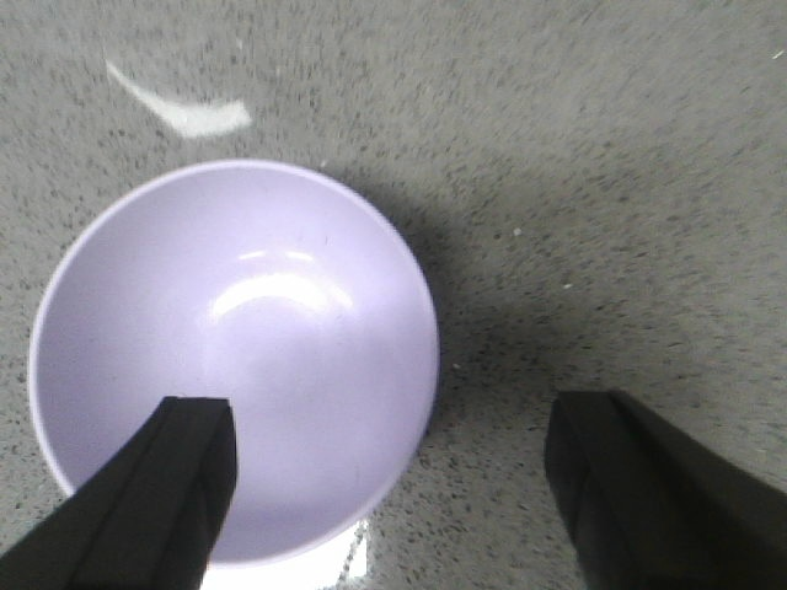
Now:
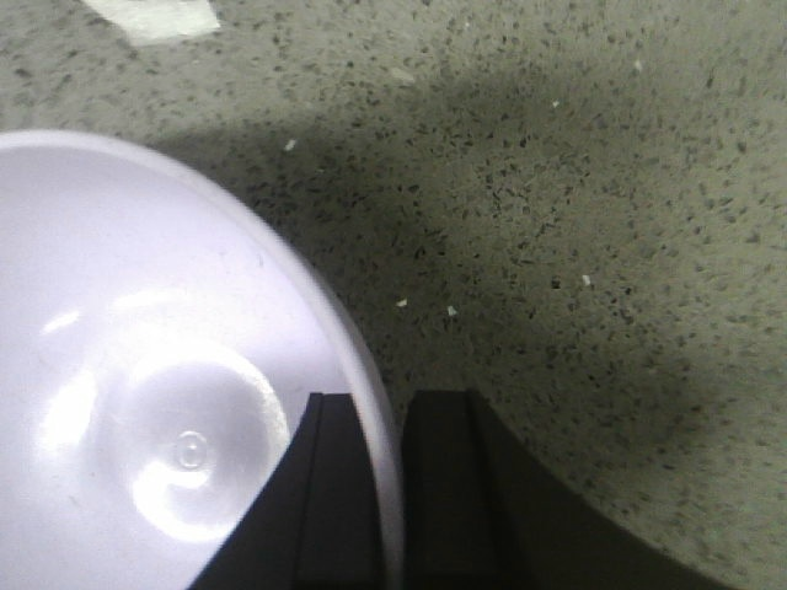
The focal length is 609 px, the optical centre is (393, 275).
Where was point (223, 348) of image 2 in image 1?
[286, 276]
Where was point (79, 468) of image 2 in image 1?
[201, 358]
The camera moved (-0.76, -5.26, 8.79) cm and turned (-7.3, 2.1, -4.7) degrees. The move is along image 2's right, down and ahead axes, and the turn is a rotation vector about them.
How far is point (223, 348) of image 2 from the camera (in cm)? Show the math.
Match in image 1: (286, 276)
Lens distortion: small
With the camera's turn undone = (286, 276) rotated by (7.3, -2.1, 4.7) degrees = (265, 188)
Disparity in y = 188 − 348 = -160 px
Pixels from centre = 188 − 275 = -87 px
Depth = (focal length × move down − pixels from centre × move ahead) / disparity = (609 × (-5.26) − (-87) × 8.79) / (-160) = (-3203.34 − (-764.73)) / (-160) = -2438.61 / (-160) = 15.2 cm
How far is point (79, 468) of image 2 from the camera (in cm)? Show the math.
Match in image 1: (201, 358)
Lens distortion: small
With the camera's turn undone = (201, 358) rotated by (7.3, -2.1, 4.7) degrees = (175, 264)
Disparity in y = 264 − 468 = -204 px
Pixels from centre = 264 − 275 = -11 px
Depth = (focal length × move down − pixels from centre × move ahead) / disparity = (609 × (-5.26) − (-11) × 8.79) / (-204) = (-3203.34 − (-96.69)) / (-204) = -3106.65 / (-204) = 15.2 cm
